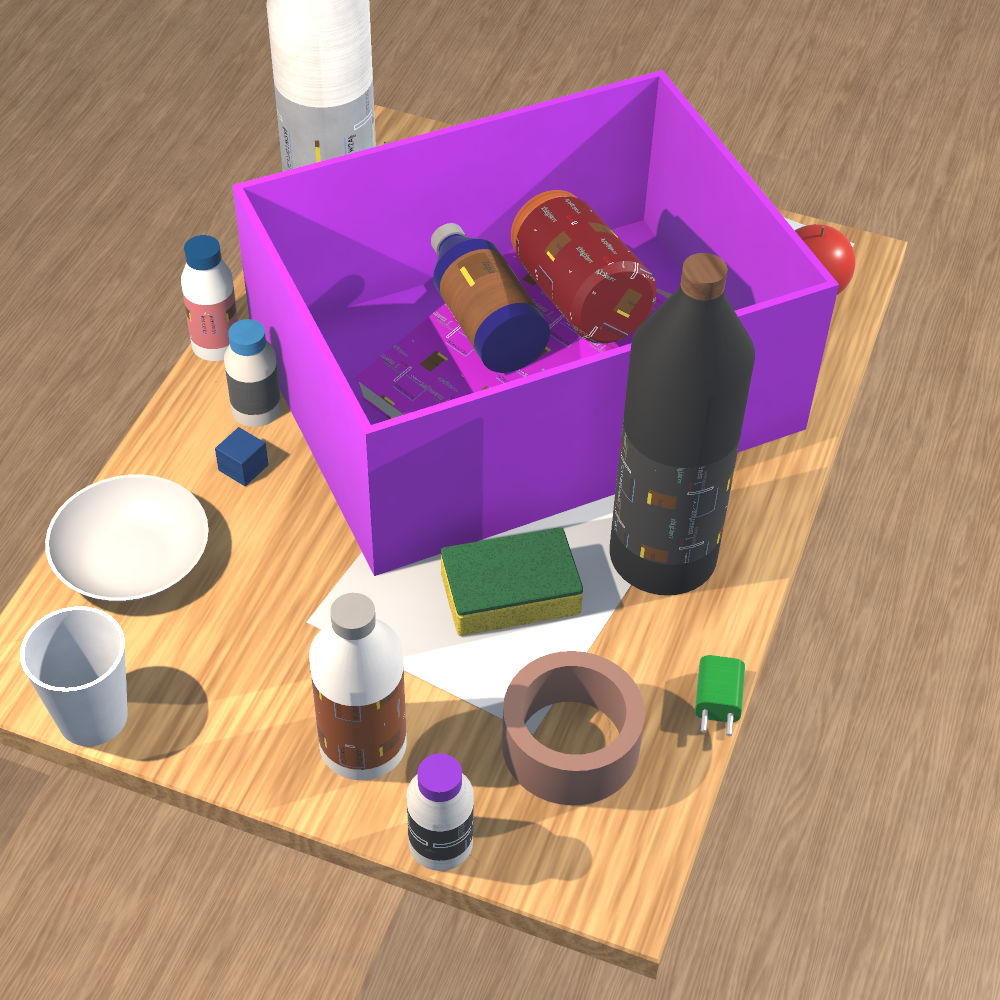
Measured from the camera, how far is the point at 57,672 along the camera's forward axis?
129.0 centimetres

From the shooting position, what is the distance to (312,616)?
1372 millimetres

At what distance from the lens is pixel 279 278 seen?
4.528ft

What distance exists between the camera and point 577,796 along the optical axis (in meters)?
1.259

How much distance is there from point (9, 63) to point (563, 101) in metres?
2.149

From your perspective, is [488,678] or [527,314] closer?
[488,678]

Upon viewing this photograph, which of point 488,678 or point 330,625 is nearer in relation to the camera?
point 330,625

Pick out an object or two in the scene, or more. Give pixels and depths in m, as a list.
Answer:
- jar (583, 266): 1.408 m
- cup (75, 662): 1.297 m

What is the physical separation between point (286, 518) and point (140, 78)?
213.2 cm

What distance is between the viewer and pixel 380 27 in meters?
3.454

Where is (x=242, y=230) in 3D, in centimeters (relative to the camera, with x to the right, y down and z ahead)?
(-21.5, -22.5, 146.0)

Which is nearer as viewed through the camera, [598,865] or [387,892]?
[598,865]

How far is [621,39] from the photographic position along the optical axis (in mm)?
3444

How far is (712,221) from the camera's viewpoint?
153.6cm

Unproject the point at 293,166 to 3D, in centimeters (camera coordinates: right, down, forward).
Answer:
(-18.9, -30.5, 159.8)

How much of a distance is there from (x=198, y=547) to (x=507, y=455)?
0.258 meters

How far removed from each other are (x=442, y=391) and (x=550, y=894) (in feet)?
1.481

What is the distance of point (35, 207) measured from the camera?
3.094 meters
